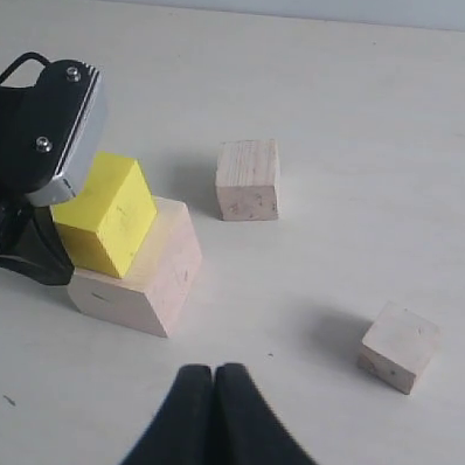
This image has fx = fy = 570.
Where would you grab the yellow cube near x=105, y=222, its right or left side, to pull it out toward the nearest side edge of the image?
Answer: left
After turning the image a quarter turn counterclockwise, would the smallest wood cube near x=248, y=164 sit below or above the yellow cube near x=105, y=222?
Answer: above
